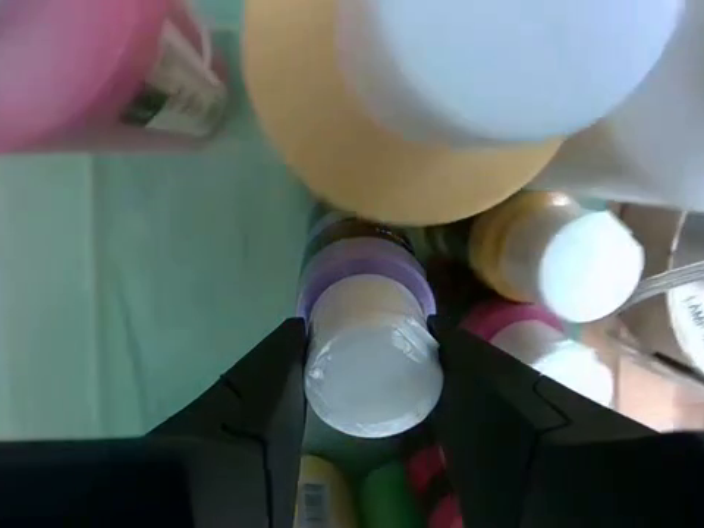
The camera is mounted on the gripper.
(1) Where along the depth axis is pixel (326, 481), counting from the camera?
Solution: 0.211 m
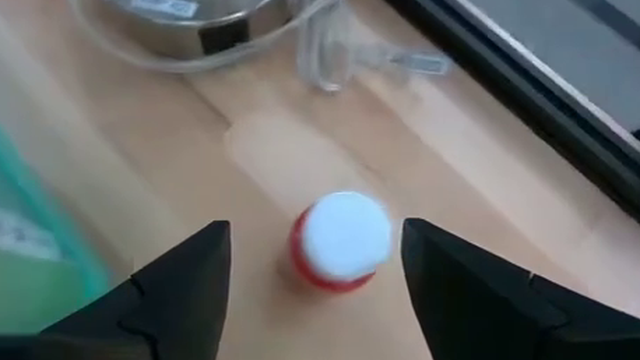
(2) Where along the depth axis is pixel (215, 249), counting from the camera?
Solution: 0.085 m
